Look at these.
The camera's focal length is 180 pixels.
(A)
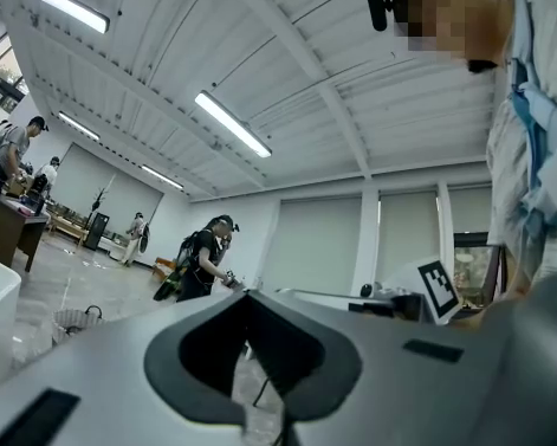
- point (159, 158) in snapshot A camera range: 3.50 m.
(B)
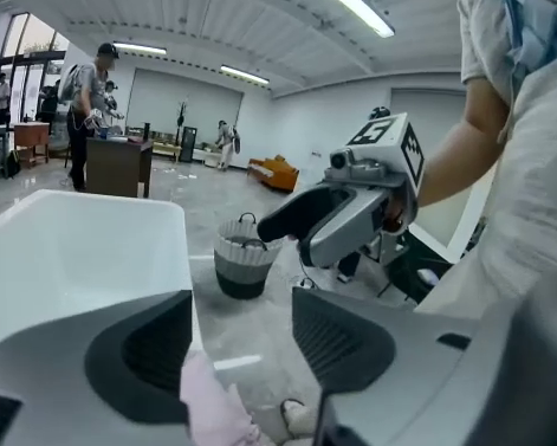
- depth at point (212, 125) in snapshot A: 2.38 m.
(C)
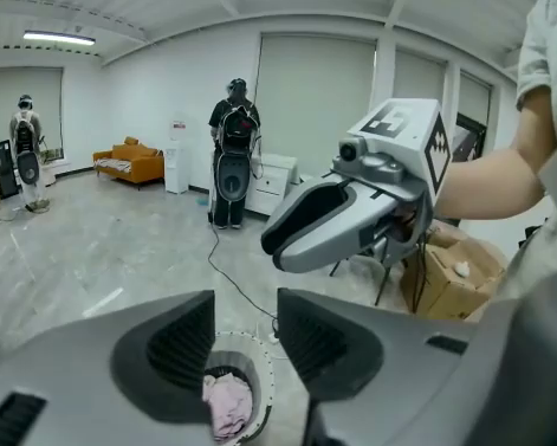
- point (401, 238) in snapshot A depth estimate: 2.27 m.
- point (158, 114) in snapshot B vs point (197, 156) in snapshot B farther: Point (197, 156) in snapshot B.
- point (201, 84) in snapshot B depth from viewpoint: 3.77 m.
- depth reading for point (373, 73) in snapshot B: 2.39 m.
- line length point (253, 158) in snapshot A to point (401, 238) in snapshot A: 2.65 m.
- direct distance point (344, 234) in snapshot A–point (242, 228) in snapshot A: 2.13 m.
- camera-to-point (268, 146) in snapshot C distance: 2.47 m.
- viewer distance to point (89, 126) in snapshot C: 2.36 m.
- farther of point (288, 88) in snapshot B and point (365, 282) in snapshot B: Point (288, 88) in snapshot B.
